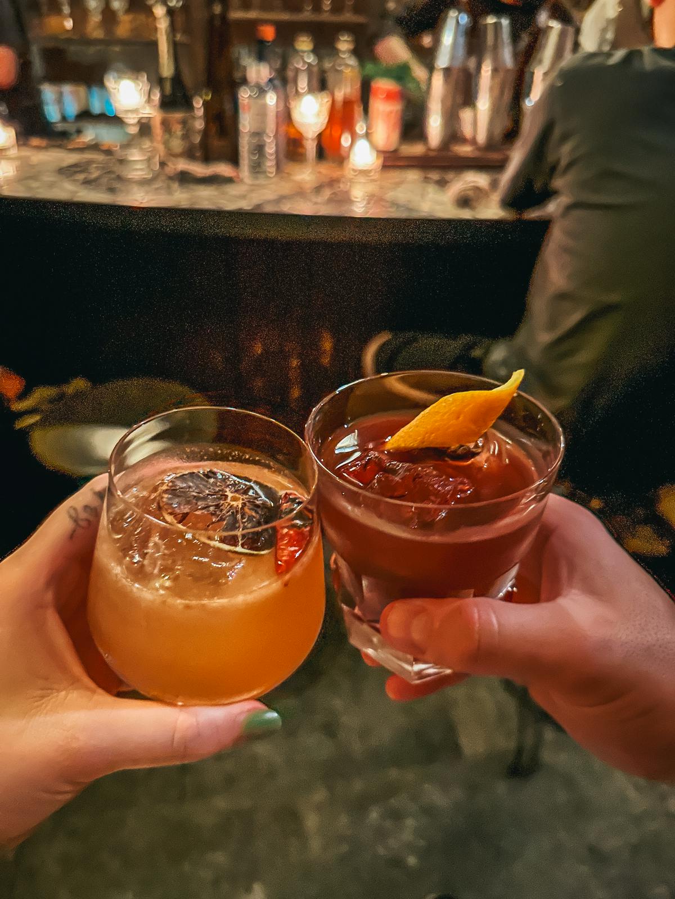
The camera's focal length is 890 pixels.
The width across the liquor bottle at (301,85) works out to 0.07 meters.
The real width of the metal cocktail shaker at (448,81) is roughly 0.08 meters.
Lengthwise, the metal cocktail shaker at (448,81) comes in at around 0.26 meters.
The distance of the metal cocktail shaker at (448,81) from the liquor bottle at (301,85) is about 0.29 meters.
